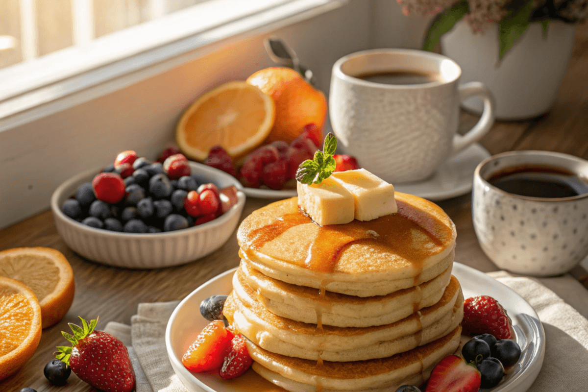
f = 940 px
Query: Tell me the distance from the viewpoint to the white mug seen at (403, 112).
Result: 0.699 m.
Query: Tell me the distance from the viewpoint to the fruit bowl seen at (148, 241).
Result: 0.617 m.
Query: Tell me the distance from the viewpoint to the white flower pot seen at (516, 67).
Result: 0.822 m.
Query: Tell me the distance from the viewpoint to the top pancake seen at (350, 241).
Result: 0.507 m.
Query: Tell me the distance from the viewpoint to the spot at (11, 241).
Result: 0.660 m.
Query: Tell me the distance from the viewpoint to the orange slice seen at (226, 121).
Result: 0.753 m.
